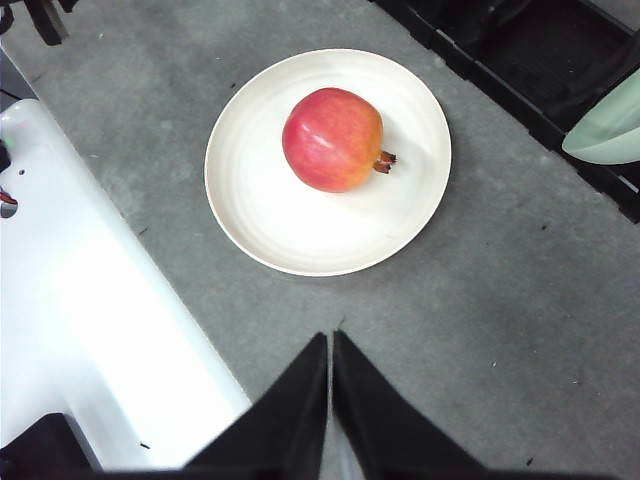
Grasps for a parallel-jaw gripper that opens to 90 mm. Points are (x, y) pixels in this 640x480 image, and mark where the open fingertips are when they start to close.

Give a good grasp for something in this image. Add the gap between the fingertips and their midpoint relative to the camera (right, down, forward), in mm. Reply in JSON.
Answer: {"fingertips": [[276, 156], [394, 130]], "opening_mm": 90, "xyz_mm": [4, -71, 338]}

